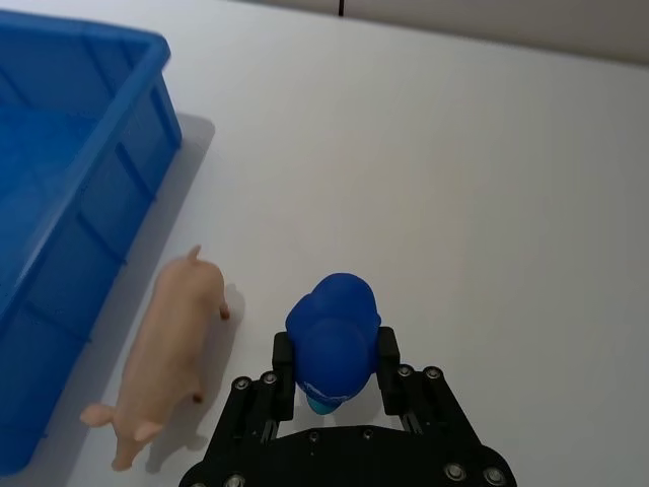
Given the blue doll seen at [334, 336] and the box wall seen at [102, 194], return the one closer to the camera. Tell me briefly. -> Going with the blue doll.
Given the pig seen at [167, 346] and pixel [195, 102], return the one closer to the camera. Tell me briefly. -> Going with the pig seen at [167, 346].
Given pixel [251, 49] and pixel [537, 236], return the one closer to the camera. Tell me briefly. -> Going with pixel [537, 236].
